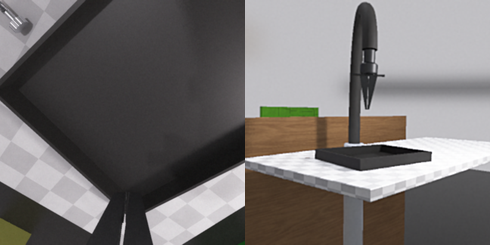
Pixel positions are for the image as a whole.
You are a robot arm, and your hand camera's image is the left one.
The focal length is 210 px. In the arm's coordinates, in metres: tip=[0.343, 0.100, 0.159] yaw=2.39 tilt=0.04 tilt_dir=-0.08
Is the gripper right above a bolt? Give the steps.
Bolt: at (16, 22)
Spot straight below the gripper: (144, 96)
Error right in the picture ≈ -0.140 m
Error up in the picture ≈ 0.085 m
Picture right, in the arm's axes = (cos(yaw), sin(yaw)) = (cos(2.39), sin(2.39)) = (-0.731, 0.683)
Picture up, in the arm's axes = (-sin(yaw), cos(yaw)) = (-0.683, -0.731)
Move = error right * picture right + error up * picture up = -0.140 * (-0.731, 0.683) + 0.085 * (-0.683, -0.731) = (0.044, -0.158) m
Target = tip + move = (0.343, 0.100) + (0.044, -0.158) = (0.387, -0.058) m
Length of the move = sqrt(0.044^2 + (-0.158)^2) = 0.164 m
Lined up (within 0.02 m)? 0.164 >= 0.02, so no
